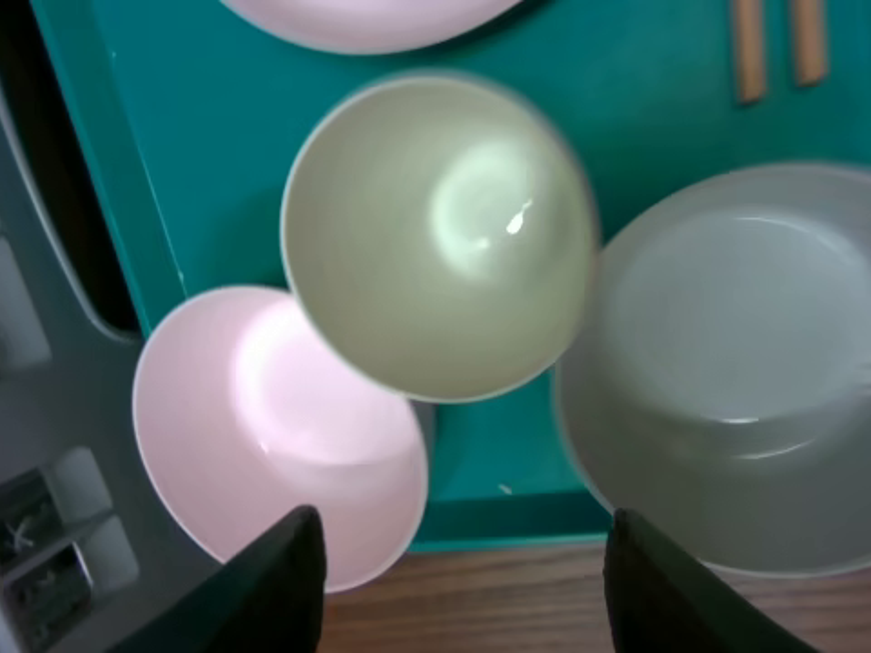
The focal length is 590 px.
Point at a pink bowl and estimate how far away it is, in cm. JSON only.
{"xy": [273, 434], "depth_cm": 26.5}
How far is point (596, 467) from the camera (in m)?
0.185
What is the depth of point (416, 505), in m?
0.207
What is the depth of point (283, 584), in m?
0.075
